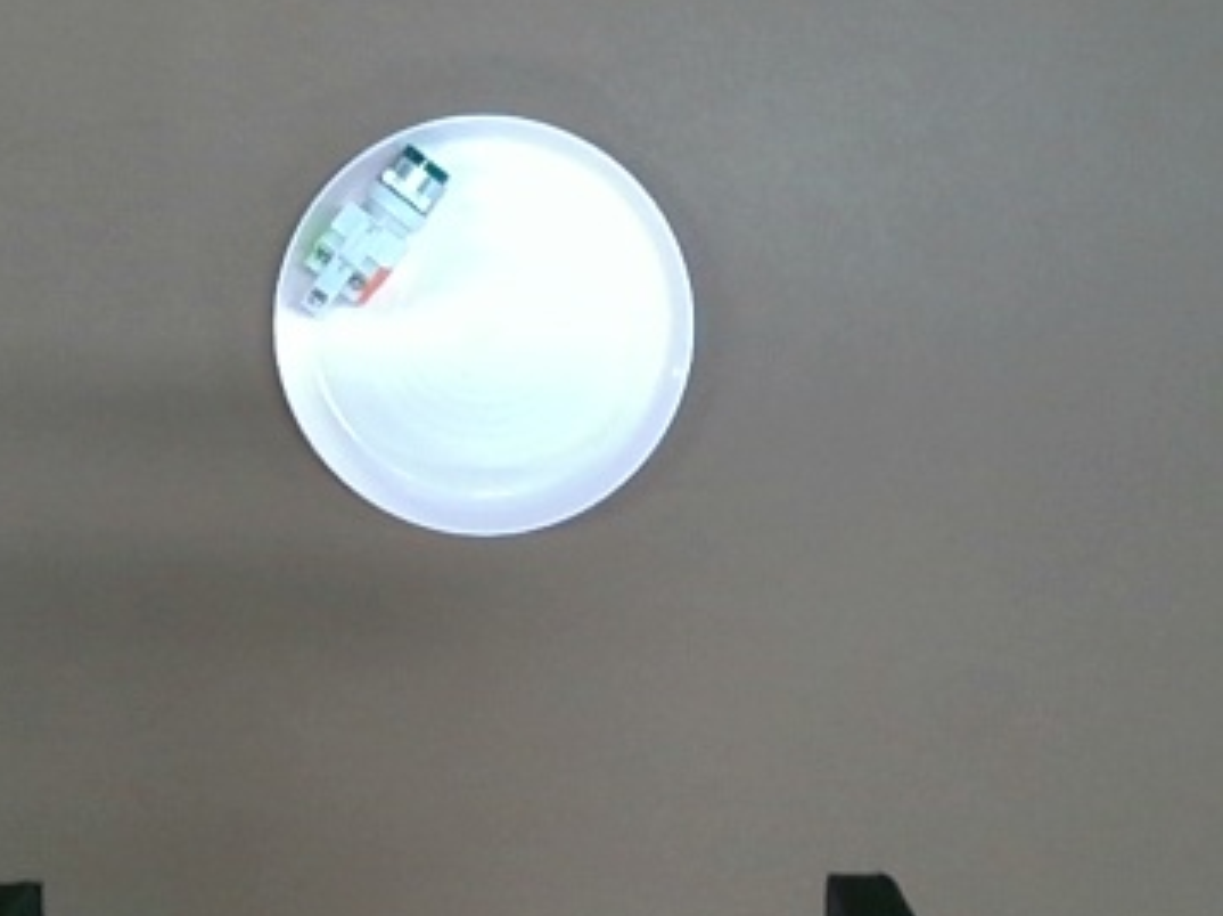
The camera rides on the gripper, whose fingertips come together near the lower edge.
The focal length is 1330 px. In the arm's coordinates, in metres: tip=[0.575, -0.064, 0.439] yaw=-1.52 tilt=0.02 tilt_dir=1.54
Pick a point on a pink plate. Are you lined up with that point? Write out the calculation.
Pink plate: at (534, 384)
Where the gripper would land: (511, 443)
Error right in the image ≈ 0.011 m
Error up in the image ≈ 0.026 m
Image right, in the arm's axes = (cos(yaw), sin(yaw)) = (cos(-1.52), sin(-1.52)) = (0.051, -0.999)
Image up, in the arm's axes = (-sin(yaw), cos(yaw)) = (0.999, 0.051)
Move = error right × image right + error up × image up = 0.011 × (0.051, -0.999) + 0.026 × (0.999, 0.051) = (0.027, -0.010) m
Target = tip + move = (0.575, -0.064) + (0.027, -0.010) = (0.602, -0.074) m
Distance to move = √(0.027² + (-0.010)²) = 0.029 m
Lined up (within 0.02 m)? 0.029 ≥ 0.02, so no
